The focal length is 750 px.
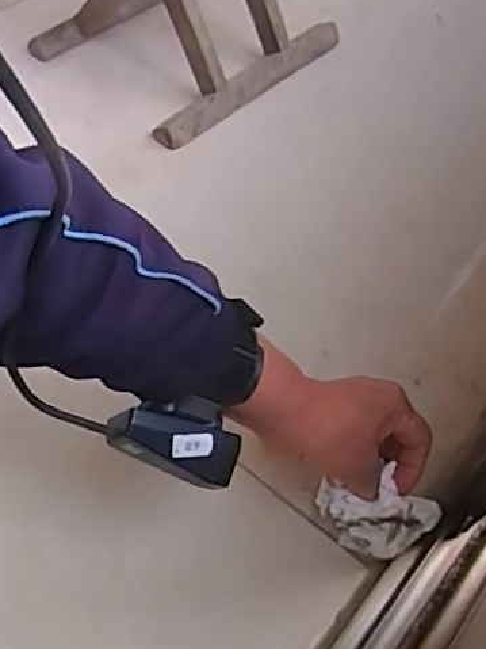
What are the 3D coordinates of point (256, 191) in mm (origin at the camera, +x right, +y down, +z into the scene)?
(12, -133, 760)

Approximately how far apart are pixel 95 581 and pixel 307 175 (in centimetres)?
46.9

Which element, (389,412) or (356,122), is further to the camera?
(356,122)

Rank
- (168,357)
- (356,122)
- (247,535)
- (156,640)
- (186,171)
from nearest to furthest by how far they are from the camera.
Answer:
(168,357)
(156,640)
(247,535)
(186,171)
(356,122)

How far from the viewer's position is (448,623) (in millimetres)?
503

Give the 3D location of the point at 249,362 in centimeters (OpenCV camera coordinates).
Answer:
(0.3, 2.1, 40.9)

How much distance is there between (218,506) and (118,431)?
163mm

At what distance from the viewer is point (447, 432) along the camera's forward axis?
0.593 metres

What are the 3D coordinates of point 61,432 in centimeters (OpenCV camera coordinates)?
(-13.2, 7.9, 53.6)

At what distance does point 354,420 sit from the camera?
17.70 inches

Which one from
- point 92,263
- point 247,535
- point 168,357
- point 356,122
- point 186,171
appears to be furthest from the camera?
point 356,122

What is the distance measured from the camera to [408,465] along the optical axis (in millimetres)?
509

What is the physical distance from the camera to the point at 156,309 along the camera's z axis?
350 mm

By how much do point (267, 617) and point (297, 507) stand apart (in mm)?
79

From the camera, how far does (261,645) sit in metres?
0.481

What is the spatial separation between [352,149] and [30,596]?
1.833 ft

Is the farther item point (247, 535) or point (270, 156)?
point (270, 156)

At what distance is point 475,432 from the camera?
594 millimetres

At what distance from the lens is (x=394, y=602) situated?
1.675ft

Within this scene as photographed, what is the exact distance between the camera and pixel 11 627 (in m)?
0.455

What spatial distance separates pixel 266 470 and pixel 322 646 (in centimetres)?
12.0

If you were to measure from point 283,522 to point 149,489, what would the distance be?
0.096 meters

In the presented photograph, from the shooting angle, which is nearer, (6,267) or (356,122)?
(6,267)
